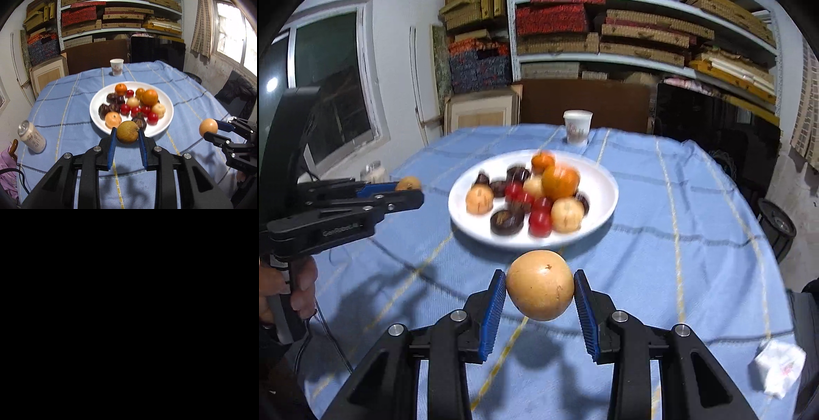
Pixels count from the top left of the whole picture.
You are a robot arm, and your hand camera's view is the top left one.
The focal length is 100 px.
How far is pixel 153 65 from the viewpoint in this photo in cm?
65.9

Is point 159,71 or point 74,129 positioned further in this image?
point 159,71

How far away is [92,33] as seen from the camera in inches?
38.90

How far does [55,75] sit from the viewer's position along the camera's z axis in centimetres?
99.4

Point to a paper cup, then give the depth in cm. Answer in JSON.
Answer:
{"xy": [116, 66], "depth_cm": 47.8}

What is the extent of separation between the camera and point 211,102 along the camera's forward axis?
0.325 metres

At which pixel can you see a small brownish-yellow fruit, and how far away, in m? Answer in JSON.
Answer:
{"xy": [128, 134], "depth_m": 0.106}

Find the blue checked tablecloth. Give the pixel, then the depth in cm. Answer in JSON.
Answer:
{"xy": [64, 99], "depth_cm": 36.7}

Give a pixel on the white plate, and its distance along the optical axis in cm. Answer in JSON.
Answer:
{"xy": [97, 98], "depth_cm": 31.9}

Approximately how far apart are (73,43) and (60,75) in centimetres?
45.1

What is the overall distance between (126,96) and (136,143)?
176 mm

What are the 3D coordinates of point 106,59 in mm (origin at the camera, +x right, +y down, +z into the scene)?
(-277, -618, 1181)

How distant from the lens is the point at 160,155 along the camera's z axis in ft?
0.225

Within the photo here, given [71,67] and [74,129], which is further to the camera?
[71,67]

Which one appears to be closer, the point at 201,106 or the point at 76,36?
the point at 201,106

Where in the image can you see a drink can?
[31, 137]

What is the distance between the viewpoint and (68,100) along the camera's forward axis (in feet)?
1.192

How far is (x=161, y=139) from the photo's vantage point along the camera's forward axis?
0.237 meters

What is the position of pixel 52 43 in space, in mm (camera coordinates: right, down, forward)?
(-1019, -850, 858)

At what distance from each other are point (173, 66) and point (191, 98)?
1331 millimetres

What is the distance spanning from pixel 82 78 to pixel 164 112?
18.75 inches

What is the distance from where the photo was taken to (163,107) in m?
0.272
